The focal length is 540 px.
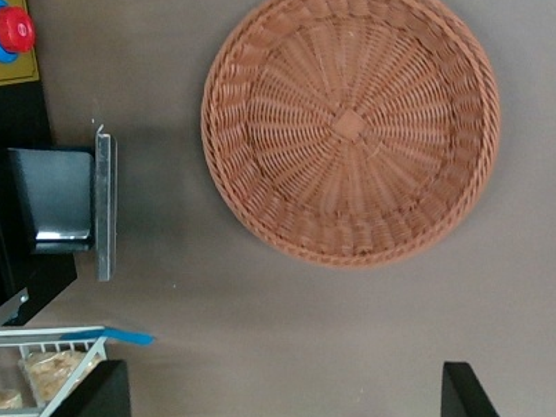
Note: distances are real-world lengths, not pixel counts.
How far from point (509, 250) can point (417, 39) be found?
26.6 cm

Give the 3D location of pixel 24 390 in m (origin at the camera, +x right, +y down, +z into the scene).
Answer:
(-0.339, 0.243, 0.755)

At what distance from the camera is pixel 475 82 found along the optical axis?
488 millimetres

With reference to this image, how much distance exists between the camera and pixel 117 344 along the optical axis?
2.346 ft

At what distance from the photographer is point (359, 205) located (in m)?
0.587

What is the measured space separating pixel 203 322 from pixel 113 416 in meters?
0.552

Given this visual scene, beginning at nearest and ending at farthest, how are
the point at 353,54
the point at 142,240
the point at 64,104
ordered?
1. the point at 353,54
2. the point at 64,104
3. the point at 142,240

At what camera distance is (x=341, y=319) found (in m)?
0.660

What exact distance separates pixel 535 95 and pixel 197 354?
51.1cm

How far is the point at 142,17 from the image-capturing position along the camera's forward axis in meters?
0.564

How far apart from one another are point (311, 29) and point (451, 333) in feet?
1.303

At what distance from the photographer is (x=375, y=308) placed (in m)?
0.648

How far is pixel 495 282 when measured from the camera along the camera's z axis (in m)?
0.615

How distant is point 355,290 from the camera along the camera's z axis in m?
0.644

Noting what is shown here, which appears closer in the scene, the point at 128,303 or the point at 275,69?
the point at 275,69

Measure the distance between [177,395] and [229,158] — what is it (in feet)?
1.173

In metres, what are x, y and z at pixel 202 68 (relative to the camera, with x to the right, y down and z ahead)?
(-0.079, -0.149, 0.574)

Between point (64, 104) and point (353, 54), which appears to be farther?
point (64, 104)

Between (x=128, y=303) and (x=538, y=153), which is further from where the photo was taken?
(x=128, y=303)

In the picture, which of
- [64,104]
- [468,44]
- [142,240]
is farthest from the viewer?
[142,240]

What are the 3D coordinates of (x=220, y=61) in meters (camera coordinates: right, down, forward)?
(-0.054, -0.140, 0.515)

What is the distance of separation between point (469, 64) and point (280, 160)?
0.218 meters

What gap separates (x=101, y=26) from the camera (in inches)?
22.58
